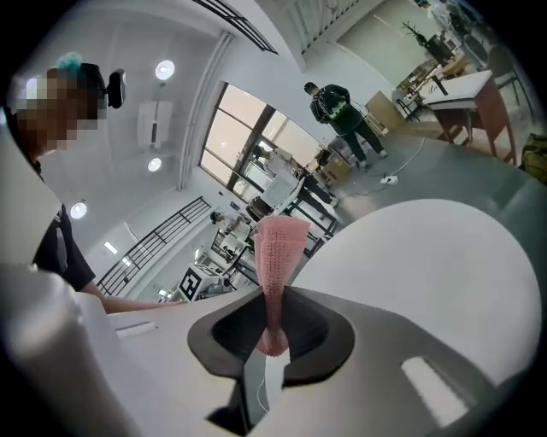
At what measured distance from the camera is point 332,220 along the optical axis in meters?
1.840

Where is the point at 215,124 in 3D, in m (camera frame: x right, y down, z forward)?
(-2.119, -3.539, 3.784)

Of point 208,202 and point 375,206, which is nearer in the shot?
point 375,206

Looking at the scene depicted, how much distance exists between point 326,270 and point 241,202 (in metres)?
5.032

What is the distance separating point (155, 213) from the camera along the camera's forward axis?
3.596 metres

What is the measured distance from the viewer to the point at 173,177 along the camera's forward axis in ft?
14.364

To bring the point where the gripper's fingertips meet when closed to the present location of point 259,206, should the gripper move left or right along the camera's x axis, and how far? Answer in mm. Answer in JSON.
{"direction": "left", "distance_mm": 506}

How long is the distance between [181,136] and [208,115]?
120.6 cm

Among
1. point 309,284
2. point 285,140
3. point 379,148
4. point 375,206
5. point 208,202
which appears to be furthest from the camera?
point 208,202

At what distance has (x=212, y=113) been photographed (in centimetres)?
353.7

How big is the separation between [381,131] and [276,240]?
13.129 ft

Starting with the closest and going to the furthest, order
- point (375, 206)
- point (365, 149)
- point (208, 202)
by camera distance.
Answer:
point (375, 206), point (365, 149), point (208, 202)

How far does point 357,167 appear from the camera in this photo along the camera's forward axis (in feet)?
7.552

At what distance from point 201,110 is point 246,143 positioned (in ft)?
6.470

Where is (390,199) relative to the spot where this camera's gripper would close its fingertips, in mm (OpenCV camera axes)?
(1220, -285, 962)

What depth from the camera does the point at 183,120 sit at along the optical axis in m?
3.125

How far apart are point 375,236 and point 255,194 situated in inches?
188.97

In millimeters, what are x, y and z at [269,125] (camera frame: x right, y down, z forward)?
(-141, -2969, 3454)

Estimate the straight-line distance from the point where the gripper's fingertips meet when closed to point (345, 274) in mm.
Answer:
234

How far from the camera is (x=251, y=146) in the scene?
155.69 inches

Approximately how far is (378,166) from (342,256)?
7.219 ft

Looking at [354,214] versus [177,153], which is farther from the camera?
[177,153]

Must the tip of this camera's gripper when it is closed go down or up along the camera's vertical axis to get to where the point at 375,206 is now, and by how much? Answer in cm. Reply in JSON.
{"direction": "up", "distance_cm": 22.7}

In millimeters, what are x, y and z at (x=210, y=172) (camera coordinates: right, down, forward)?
(-2708, -2076, 4977)

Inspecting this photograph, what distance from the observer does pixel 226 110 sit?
3.435 m

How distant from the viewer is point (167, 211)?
3908mm

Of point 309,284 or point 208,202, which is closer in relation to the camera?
point 309,284
